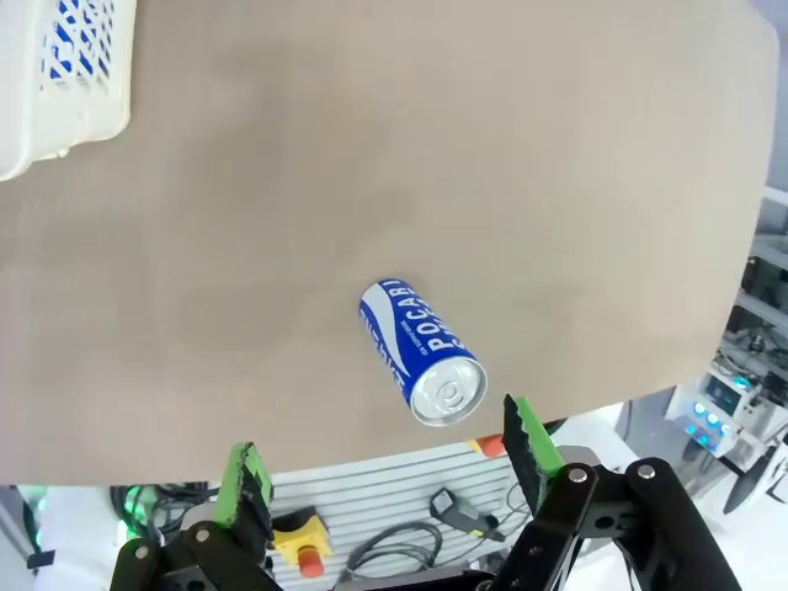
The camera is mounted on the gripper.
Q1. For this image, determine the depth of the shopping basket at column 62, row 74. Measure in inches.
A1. I'd estimate 5.5 in.

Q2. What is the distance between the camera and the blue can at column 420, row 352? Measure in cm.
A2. Around 27.4 cm.

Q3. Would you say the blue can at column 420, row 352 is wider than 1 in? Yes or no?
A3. yes

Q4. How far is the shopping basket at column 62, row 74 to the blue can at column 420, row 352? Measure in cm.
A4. ~25.0 cm

